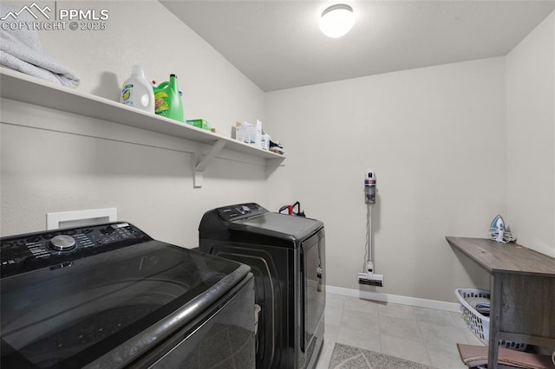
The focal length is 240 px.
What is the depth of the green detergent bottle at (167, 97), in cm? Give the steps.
Edge pixels: (172, 73), (178, 121)
Actual span ~ 28.0 cm
Apparent span = sqrt((178 - 172)**2 + (121 - 73)**2) = 48 px
Depth = focal length * actual span / apparent span = 240 * 28.0 / 48 = 140.0 cm
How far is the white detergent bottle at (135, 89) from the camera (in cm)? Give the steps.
Edge pixels: (137, 64), (137, 109)
Actual span ~ 22.6 cm
Apparent span = 109 - 64 = 45 px
Depth = focal length * actual span / apparent span = 240 * 22.6 / 45 = 120.5 cm
